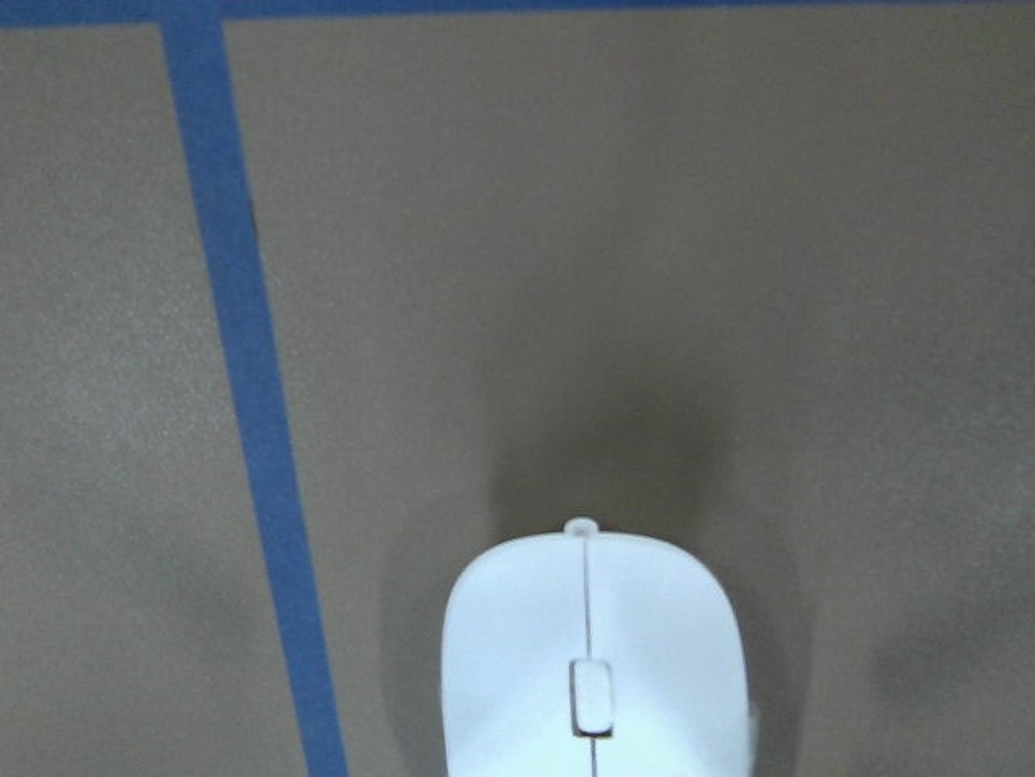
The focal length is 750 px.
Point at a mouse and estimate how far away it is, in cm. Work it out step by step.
Position in the image: (594, 651)
Edge pixels: (442, 646), (741, 646)
Apparent span = 741 - 442 = 299 px
True span ≈ 5.6 cm
Depth = focal length · true span / apparent span = 750 · 5.6 / 299 = 14.0 cm
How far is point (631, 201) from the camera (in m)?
0.126
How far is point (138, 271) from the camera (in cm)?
13.9
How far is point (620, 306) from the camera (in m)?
0.134
